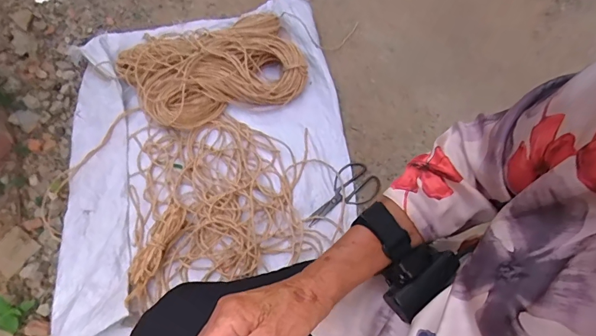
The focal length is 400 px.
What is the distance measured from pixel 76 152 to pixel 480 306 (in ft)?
3.479

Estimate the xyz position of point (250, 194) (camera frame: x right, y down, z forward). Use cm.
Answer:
(-11.6, 6.6, 97.5)

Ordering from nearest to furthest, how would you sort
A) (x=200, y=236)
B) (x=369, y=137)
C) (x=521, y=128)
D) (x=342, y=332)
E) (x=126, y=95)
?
(x=521, y=128)
(x=342, y=332)
(x=200, y=236)
(x=369, y=137)
(x=126, y=95)

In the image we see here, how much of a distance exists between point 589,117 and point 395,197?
16.3 centimetres

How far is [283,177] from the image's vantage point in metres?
1.009

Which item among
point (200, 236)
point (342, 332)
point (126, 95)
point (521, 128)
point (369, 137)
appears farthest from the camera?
point (126, 95)

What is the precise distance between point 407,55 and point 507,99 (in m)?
0.343

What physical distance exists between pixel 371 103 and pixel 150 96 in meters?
0.607

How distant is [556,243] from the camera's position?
0.834 feet

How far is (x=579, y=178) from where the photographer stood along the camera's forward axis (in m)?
0.234

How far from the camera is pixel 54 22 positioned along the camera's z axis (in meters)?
1.313

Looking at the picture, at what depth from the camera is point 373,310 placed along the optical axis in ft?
1.278

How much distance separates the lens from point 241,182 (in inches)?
39.52

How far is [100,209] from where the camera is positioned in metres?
0.988

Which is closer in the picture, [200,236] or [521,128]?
[521,128]

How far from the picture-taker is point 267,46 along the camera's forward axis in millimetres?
1115

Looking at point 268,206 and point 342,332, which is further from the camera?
point 268,206

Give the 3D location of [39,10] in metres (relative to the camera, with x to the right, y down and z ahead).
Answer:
(-0.854, -0.519, 1.324)

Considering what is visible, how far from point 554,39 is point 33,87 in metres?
1.510

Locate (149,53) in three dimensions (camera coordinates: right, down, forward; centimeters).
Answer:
(-42.1, -32.5, 113.6)

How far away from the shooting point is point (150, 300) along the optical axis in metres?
0.883

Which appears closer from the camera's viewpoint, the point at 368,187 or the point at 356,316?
the point at 356,316

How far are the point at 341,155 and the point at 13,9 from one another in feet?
3.949
